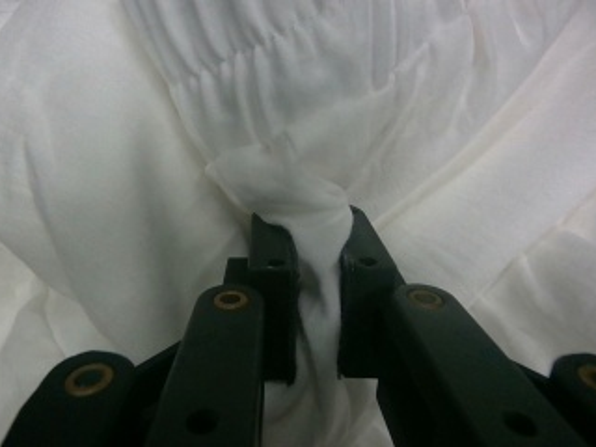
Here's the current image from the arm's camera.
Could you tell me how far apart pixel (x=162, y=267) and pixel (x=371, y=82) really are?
8.8 centimetres
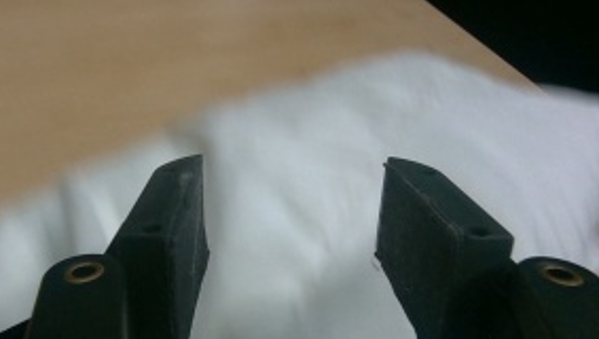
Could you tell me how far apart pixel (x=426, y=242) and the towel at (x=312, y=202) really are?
19.6 centimetres
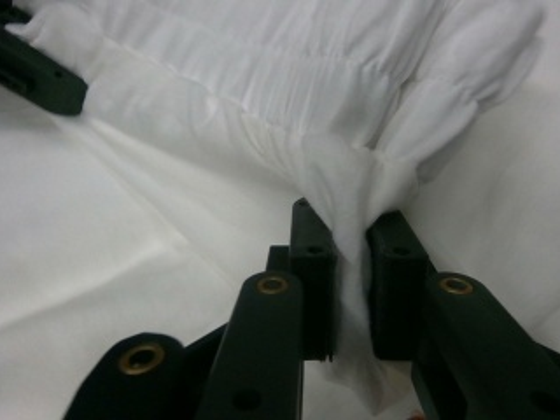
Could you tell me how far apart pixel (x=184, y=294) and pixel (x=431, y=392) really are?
8.8 centimetres
